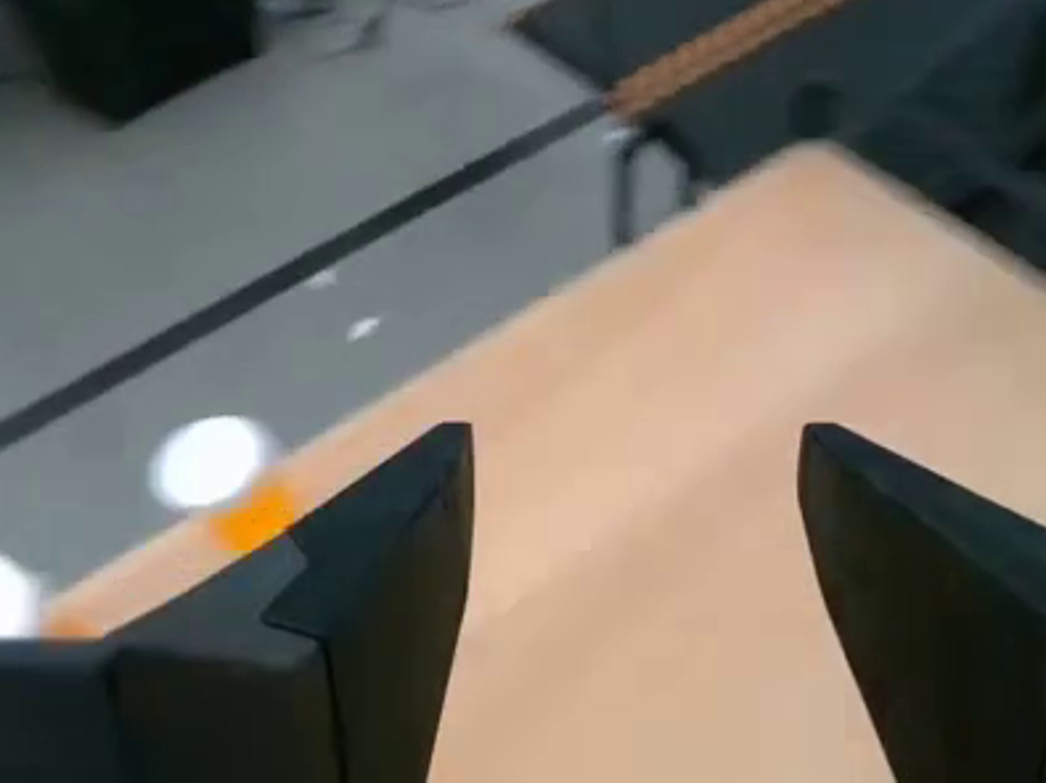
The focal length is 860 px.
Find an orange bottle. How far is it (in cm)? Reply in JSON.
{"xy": [215, 480], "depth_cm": 21.4}
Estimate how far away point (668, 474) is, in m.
0.27
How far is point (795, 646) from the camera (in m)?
0.23
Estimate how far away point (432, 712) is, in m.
0.09
